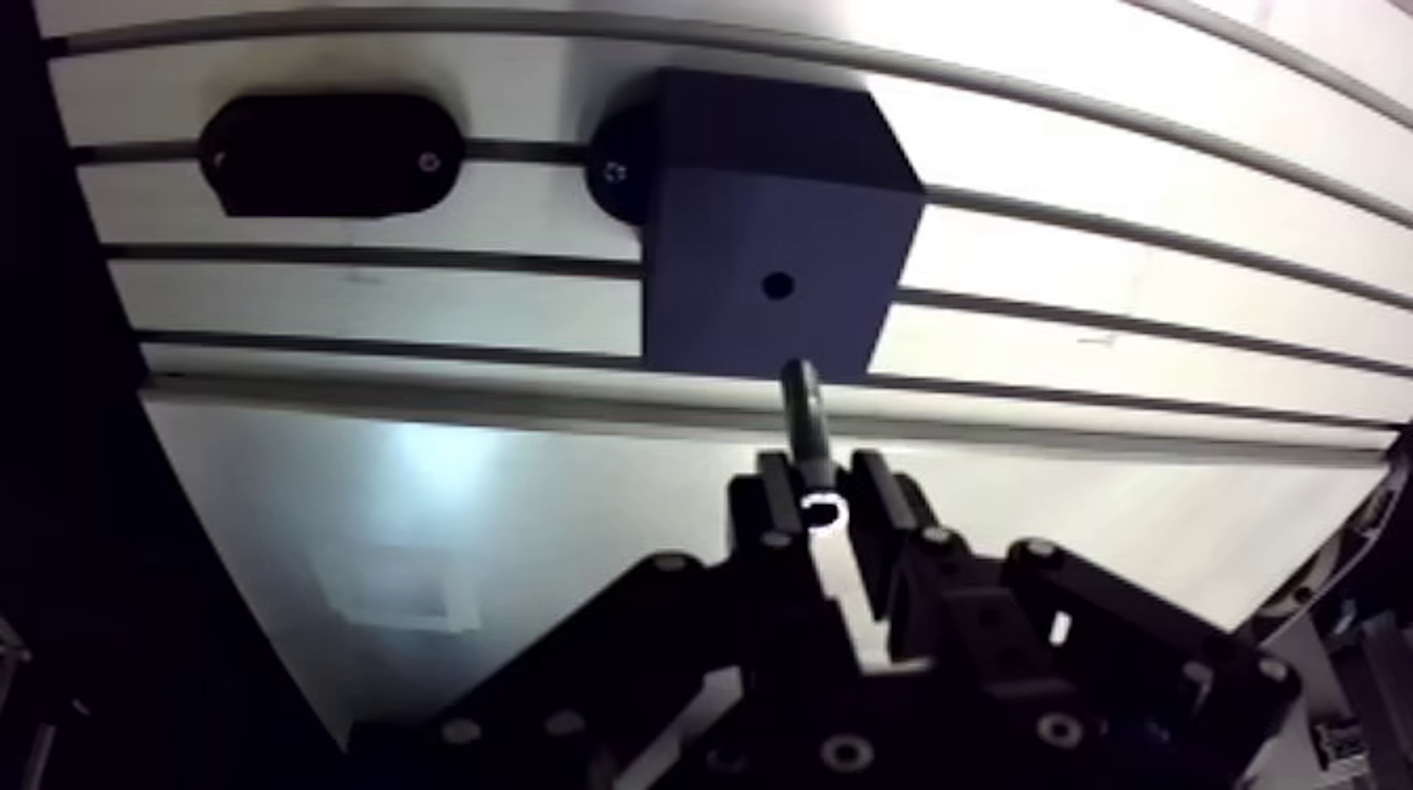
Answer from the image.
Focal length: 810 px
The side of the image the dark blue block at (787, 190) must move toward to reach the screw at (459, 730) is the left.
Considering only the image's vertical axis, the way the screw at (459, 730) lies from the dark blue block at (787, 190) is down.
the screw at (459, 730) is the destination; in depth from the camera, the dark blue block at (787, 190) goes closer
